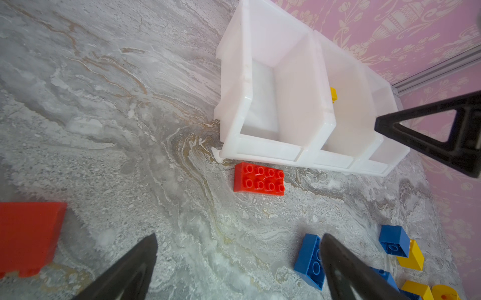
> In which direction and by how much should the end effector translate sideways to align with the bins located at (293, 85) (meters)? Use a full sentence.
Compared with the fingertips, the bins located at (293, 85) sits off to the side by 0.085 m to the right.
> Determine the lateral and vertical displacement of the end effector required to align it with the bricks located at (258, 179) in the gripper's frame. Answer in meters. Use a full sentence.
The alignment correction needed for the bricks located at (258, 179) in the gripper's own frame is 0.027 m to the right and 0.038 m down.
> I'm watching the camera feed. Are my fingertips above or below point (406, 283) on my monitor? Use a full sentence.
The fingertips appear above point (406, 283) in the photo.
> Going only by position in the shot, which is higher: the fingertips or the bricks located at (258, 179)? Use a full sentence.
The bricks located at (258, 179) is higher in the shot.
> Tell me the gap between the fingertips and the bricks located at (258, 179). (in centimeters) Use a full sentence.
The bricks located at (258, 179) is located 11.6 cm from the end effector's fingertips.
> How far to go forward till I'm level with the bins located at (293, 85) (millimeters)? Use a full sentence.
The bins located at (293, 85) lies ahead of the gripper tips, along the gripper axis, by 199 mm.
